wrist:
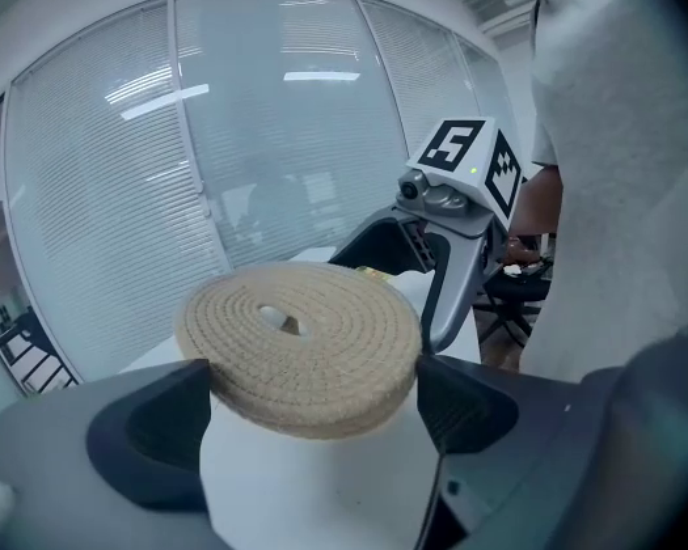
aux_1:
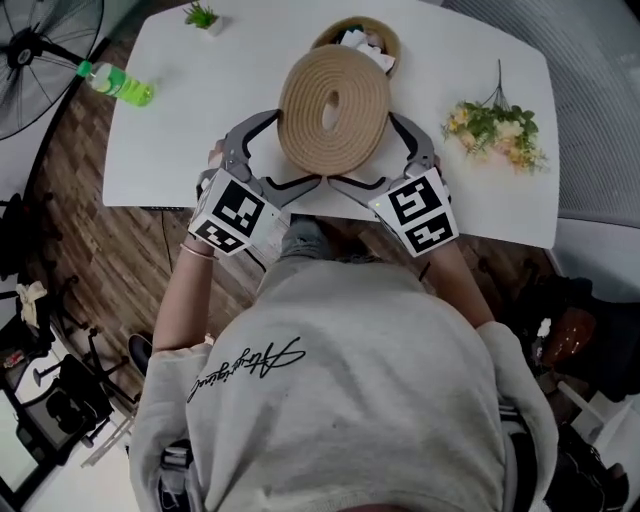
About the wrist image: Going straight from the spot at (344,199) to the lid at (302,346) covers 90.9cm.
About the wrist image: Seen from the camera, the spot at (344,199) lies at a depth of 92.0cm.
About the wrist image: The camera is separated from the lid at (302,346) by 10.8cm.
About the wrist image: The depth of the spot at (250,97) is 59.1cm.
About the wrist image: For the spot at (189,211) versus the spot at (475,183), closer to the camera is the spot at (475,183).
